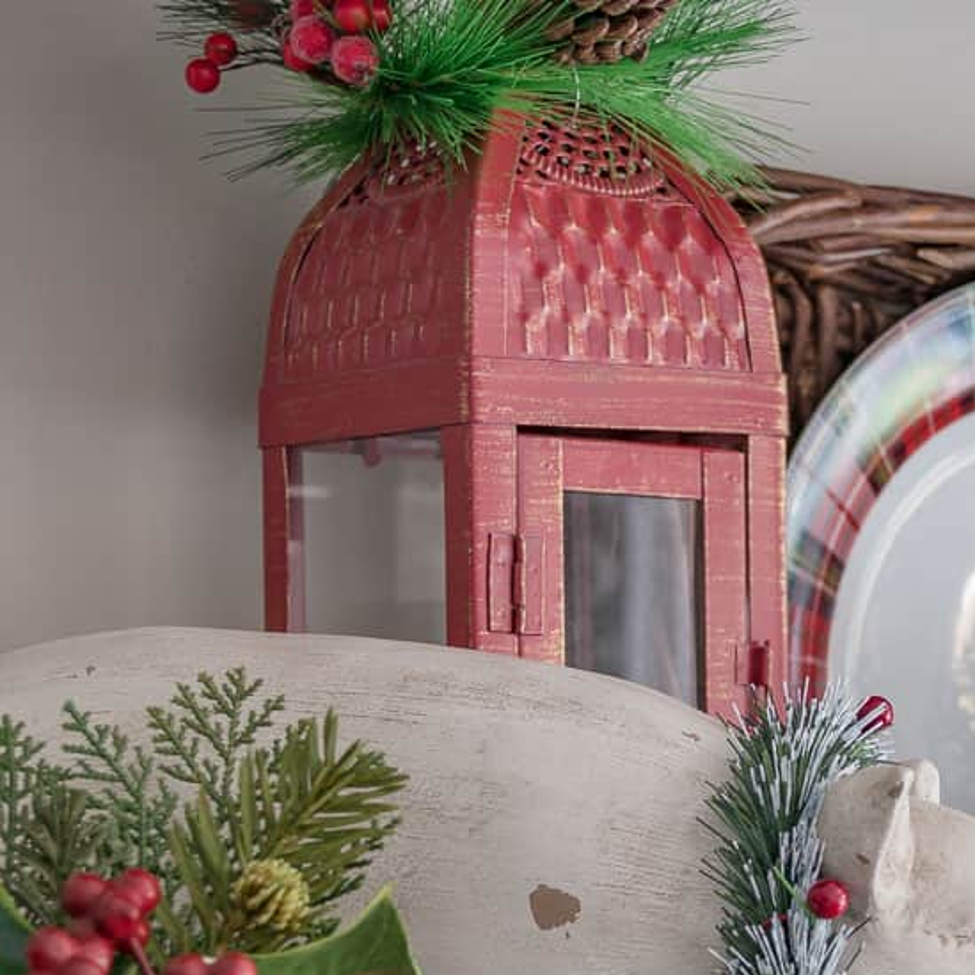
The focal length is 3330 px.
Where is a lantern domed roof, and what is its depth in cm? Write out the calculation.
Location: (515, 281)
Endpoints: (277, 299), (760, 260)
Size in the image = √((760 − 277)² + (299 − 260)²) = 485 px
Real size ≈ 18.6 cm
Distance = focal length × real size / size in the image = 3330 × 18.6 / 485 = 127.7 cm
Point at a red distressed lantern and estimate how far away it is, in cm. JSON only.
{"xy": [528, 462], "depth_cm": 125.3}
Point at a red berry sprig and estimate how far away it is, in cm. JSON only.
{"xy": [84, 947], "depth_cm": 94.4}
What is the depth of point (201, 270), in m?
1.391
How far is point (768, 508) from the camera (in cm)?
131.0
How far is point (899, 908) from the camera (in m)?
1.125
